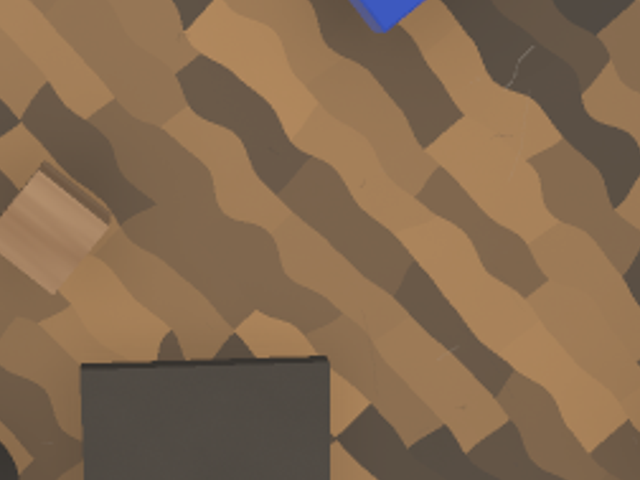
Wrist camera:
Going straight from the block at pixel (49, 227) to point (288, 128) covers 7.1 cm.
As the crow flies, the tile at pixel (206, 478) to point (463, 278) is 9.0 cm.
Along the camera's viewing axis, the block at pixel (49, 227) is 32.4 cm out.
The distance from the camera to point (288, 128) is 35.2 cm.
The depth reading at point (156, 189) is 34.9 cm.
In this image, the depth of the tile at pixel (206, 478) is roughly 35.8 cm.
